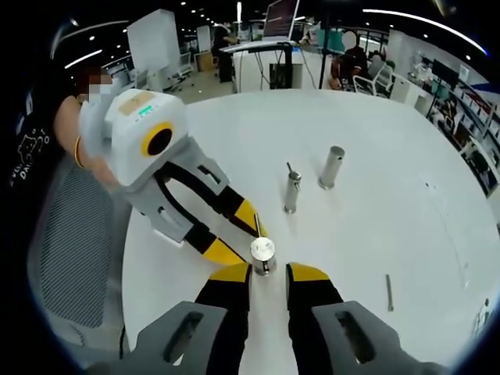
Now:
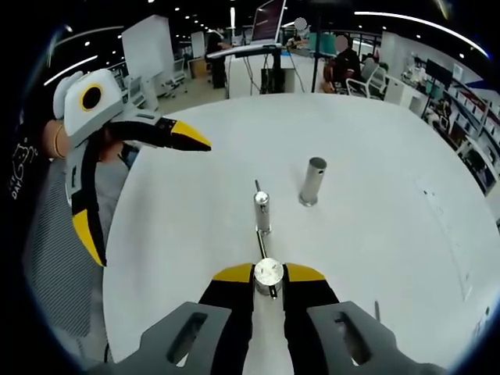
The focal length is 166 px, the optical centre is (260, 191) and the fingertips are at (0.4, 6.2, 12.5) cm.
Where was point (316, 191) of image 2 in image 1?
[334, 177]
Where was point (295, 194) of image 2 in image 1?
[315, 179]
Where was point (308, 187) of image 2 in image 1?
[328, 172]
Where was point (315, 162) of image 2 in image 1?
[334, 149]
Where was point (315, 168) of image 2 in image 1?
[335, 155]
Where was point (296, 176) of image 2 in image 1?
[314, 163]
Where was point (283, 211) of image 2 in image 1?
[305, 193]
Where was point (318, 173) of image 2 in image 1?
[337, 160]
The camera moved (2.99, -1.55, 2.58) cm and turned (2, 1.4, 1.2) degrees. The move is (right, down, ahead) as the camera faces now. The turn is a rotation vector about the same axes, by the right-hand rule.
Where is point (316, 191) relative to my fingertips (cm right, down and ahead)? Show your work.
Same point in image 1: (334, 177)
Lens distortion: too large to triangulate
Estimated depth ≈ 19.1 cm
Right of the camera ≈ 6.7 cm
Down from the camera ≈ 0.1 cm
From the fingertips = (right, down, depth) − fingertips = (6.7, 0.1, 19.1) − (0.4, 6.2, 12.5) = (6.3, -6.1, 6.6) cm
Between the fingers? no
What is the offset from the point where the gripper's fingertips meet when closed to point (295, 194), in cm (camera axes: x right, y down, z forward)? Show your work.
Same point in image 1: (315, 179)
Lens distortion: too large to triangulate
Estimated depth ≈ 22.1 cm
Right of the camera ≈ 4.8 cm
Down from the camera ≈ 0.5 cm
From the fingertips = (right, down, depth) − fingertips = (4.8, 0.5, 22.1) − (0.4, 6.2, 12.5) = (4.4, -5.7, 9.6) cm
Between the fingers? no
